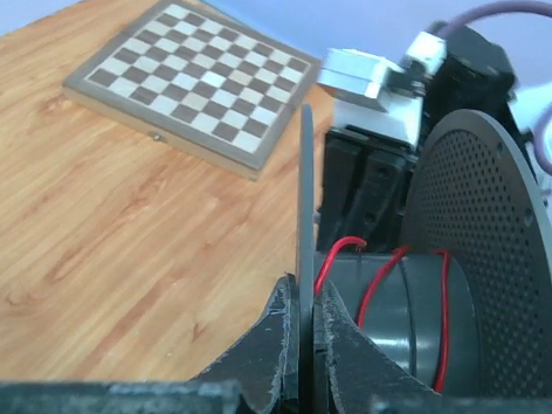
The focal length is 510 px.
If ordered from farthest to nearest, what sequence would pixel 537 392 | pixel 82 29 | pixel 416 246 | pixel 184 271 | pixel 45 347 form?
1. pixel 82 29
2. pixel 184 271
3. pixel 45 347
4. pixel 416 246
5. pixel 537 392

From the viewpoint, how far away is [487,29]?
76.2 cm

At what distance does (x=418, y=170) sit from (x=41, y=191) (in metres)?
0.514

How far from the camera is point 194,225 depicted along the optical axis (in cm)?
62.4

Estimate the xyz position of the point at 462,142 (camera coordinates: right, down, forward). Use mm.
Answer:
(68, -24, 181)

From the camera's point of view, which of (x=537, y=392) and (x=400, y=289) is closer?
(x=537, y=392)

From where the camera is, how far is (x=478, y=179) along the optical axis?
16.5cm

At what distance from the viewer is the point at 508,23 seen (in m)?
0.741

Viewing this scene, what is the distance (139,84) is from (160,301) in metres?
0.327

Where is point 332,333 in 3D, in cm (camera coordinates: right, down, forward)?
(1.1, 2.5, 9.8)

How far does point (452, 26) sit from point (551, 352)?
0.300 meters

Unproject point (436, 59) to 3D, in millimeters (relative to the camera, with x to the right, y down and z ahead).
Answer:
(100, -92, 311)

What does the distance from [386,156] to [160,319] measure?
326 mm

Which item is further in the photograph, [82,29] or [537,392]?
[82,29]

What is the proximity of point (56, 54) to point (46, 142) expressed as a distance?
17.9 centimetres

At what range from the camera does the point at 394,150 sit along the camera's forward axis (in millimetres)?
326

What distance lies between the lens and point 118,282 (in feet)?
1.827

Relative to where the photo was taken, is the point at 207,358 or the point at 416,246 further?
the point at 207,358

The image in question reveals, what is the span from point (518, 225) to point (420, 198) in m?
0.080

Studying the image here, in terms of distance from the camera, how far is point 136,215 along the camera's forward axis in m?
0.615

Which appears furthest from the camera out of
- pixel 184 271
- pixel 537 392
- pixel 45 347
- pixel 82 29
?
pixel 82 29

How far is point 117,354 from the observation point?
0.507m

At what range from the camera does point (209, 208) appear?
645 millimetres
